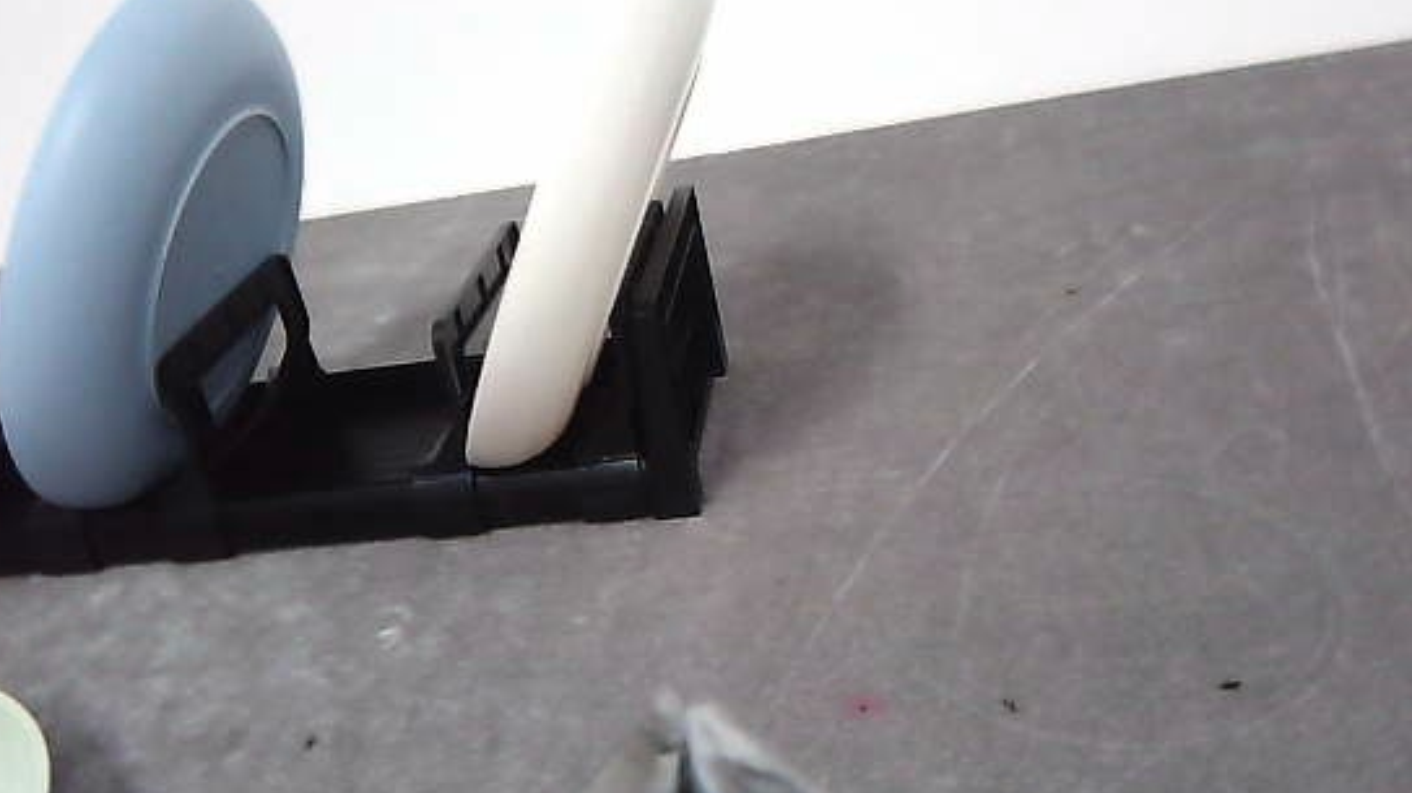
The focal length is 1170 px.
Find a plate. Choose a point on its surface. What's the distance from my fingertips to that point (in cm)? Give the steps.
Where the fingertips would meet: at (685, 734), depth: about 13.4 cm
Plate: at (165, 167), depth: about 36.1 cm
Forward = object depth - fingertip depth = 36.1 - 13.4 = 22.7 cm
Right of the fingertips: about -16.0 cm
Down from the fingertips: about -13.0 cm
Total distance = sqrt(forward^2 + right^2 + down^2) = sqrt(22.7^2 + (-16.0)^2 + (-13.0)^2) = 30.7 cm
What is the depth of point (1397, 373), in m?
0.388
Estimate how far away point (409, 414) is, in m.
0.500
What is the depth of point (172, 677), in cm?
38.0
